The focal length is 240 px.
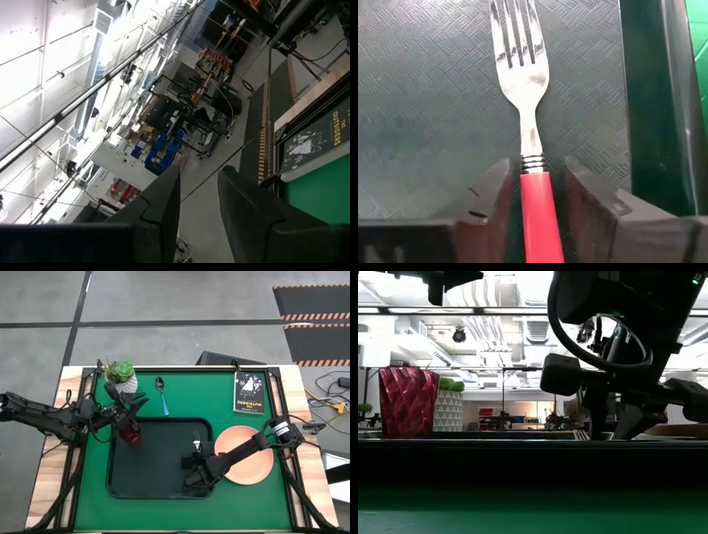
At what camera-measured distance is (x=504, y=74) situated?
124mm

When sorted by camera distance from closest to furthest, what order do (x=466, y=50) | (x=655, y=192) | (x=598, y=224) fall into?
(x=598, y=224) → (x=655, y=192) → (x=466, y=50)

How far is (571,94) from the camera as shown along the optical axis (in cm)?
12.4

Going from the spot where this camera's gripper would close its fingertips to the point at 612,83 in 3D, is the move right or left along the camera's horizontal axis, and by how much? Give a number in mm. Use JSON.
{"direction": "right", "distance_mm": 36}

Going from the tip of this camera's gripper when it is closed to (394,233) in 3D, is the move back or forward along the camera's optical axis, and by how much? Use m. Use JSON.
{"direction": "back", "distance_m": 0.076}

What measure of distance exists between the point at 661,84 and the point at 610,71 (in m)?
0.024

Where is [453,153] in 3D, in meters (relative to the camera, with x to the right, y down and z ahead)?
(-0.043, 0.012, 0.125)

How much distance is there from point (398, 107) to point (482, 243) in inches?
4.51

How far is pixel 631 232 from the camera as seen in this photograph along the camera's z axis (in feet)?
0.171

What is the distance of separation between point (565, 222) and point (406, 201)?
83 millimetres

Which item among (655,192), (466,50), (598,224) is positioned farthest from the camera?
(466,50)

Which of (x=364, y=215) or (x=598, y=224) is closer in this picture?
(x=598, y=224)

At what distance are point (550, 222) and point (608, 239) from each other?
0.126 feet

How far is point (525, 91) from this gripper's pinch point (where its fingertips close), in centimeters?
4.0

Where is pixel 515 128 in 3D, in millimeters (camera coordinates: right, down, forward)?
(-9, -1, 123)

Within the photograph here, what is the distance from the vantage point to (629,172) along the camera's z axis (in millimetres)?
110

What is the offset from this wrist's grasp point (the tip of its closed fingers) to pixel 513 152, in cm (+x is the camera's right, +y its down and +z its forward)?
(-1.4, -0.8, 1.0)

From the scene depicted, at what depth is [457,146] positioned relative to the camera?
0.411 feet

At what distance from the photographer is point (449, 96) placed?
0.133 metres

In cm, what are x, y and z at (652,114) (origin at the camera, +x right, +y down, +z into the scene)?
(5.4, -0.8, 11.0)

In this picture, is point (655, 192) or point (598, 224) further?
point (655, 192)

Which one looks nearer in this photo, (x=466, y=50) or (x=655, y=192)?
(x=655, y=192)

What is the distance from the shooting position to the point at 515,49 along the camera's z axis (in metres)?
0.125

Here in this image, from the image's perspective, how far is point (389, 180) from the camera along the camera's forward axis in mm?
126

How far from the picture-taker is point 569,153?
0.116 metres

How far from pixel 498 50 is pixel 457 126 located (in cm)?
4.7

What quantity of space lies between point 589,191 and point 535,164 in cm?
3.7
